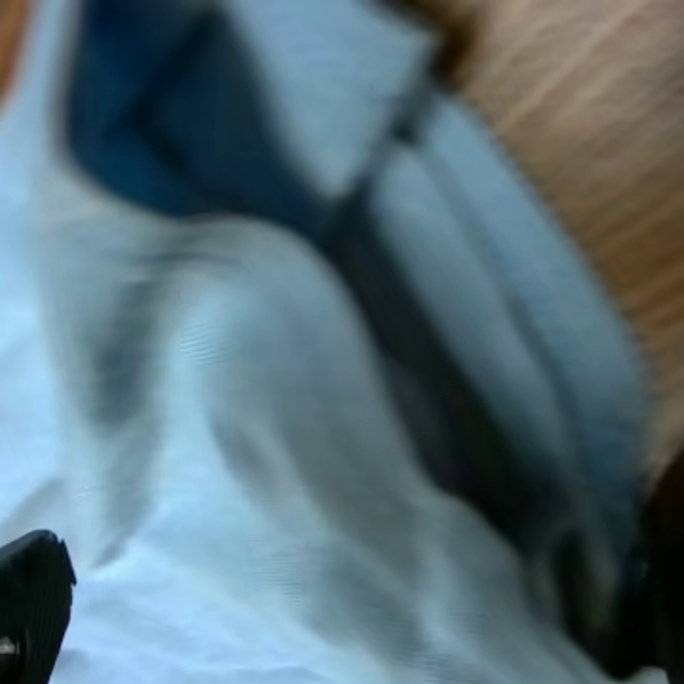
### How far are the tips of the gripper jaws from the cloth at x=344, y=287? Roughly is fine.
Around 4 centimetres

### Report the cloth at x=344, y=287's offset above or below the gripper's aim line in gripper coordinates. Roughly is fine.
4 centimetres up

